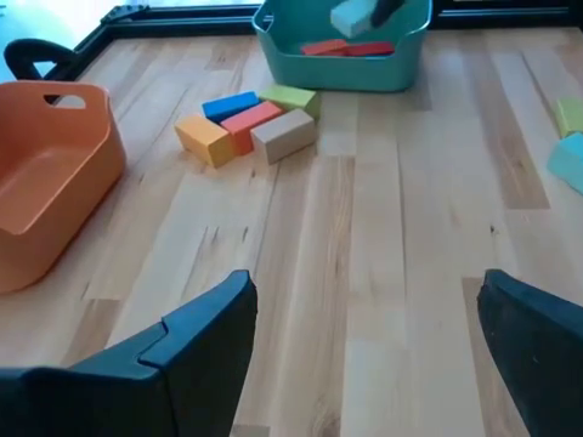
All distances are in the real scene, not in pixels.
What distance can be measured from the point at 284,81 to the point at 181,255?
0.880ft

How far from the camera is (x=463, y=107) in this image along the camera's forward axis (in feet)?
1.469

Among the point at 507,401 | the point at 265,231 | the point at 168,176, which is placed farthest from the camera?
the point at 168,176

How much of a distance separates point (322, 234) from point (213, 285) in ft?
0.332

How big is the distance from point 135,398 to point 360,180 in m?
0.351

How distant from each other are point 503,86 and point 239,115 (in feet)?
1.071

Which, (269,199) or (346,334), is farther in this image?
(269,199)

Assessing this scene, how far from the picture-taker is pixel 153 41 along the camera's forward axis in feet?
2.157

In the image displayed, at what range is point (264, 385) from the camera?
26.6 centimetres

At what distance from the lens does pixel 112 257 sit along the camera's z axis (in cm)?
36.0

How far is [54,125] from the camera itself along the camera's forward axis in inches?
17.60

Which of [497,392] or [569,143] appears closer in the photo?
[497,392]

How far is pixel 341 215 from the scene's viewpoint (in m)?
0.359

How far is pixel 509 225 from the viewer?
0.327 m

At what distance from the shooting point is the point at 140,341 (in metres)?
0.069

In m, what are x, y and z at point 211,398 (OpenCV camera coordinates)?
(-0.015, 0.034, 0.076)

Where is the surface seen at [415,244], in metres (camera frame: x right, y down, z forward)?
(0.106, 0.022, 0.326)
